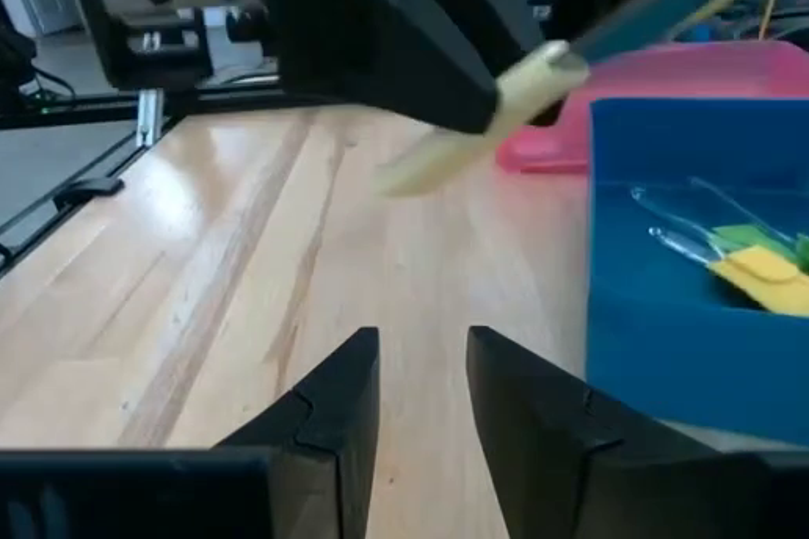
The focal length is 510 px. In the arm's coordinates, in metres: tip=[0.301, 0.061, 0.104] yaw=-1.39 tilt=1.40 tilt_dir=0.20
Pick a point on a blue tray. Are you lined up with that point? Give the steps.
Blue tray: pixel (712, 364)
Spot straight below the gripper: below the image
Error right in the image ≈ 0.111 m
Error up in the image ≈ 0.062 m
Image right, in the arm's axes = (cos(yaw), sin(yaw)) = (cos(-1.39), sin(-1.39)) = (0.180, -0.984)
Image up, in the arm's axes = (-sin(yaw), cos(yaw)) = (0.984, 0.180)
Move = error right × image right + error up × image up = 0.111 × (0.180, -0.984) + 0.062 × (0.984, 0.180) = (0.081, -0.098) m
New position = tip + move = (0.301, 0.061) + (0.081, -0.098) = (0.382, -0.037) m
Distance to move = √(0.081² + (-0.098)²) = 0.127 m
Lined up (within 0.02 m)? 0.127 ≥ 0.02, so no
